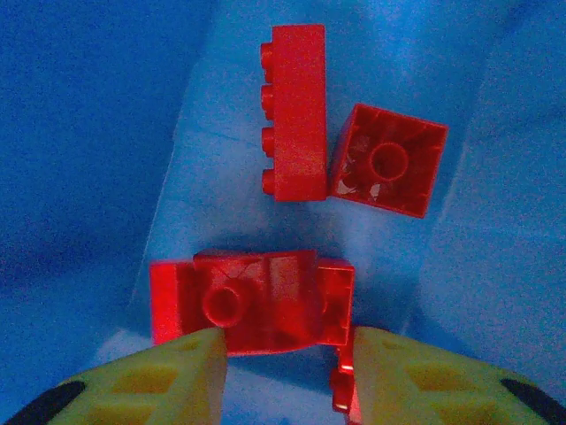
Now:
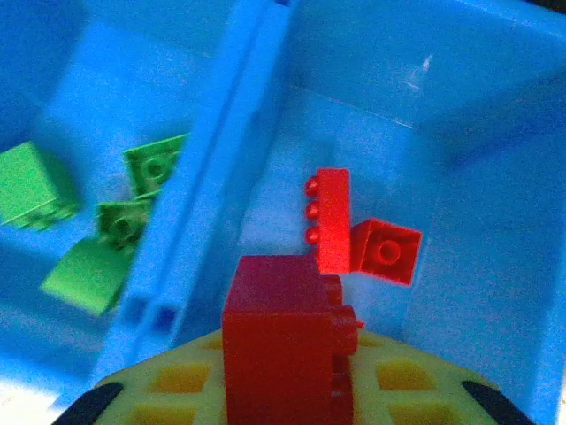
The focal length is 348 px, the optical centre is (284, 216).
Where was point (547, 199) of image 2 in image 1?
out of view
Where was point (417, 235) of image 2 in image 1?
[439, 131]
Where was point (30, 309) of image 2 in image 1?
out of view
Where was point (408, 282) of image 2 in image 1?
[422, 212]
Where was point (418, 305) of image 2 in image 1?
[440, 249]
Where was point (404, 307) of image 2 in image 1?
[419, 253]
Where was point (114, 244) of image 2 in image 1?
out of view
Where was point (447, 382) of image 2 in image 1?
on the gripper
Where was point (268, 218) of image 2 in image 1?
[211, 121]
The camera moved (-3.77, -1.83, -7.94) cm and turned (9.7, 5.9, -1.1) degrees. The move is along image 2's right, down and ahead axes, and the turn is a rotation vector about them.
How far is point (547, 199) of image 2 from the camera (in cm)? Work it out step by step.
Match in image 1: out of view, so can't triangulate
Depth by eye ≈ 15.0 cm
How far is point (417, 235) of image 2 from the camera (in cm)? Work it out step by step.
Match in image 1: (439, 131)
Lens distortion: small
With the camera's turn undone = (439, 131) rotated by (-9.7, -5.9, 1.1) degrees = (395, 196)
Disparity in y = 196 − 235 = -39 px
Pixels from centre = 196 − 216 = -20 px
Depth = (focal length × move down − pixels from centre × move ahead) / disparity = (348 × (-1.83) − (-20) × (-7.94)) / (-39) = (-636.84 − 158.8) / (-39) = -795.64 / (-39) = 20.4 cm
